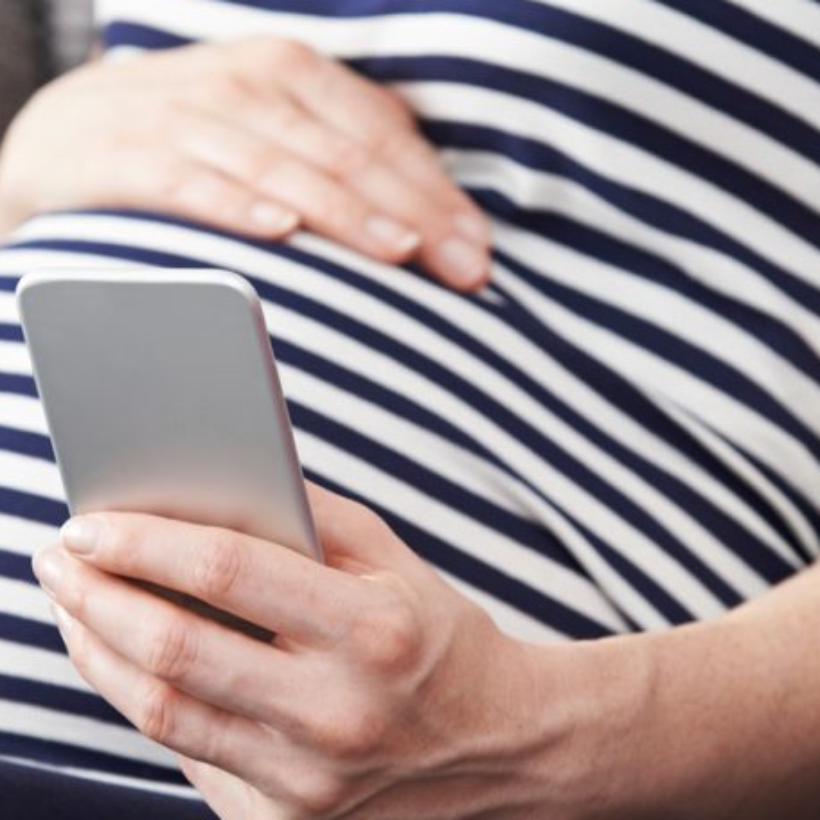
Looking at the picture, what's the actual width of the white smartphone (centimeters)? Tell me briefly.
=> roughly 7.5 centimetres
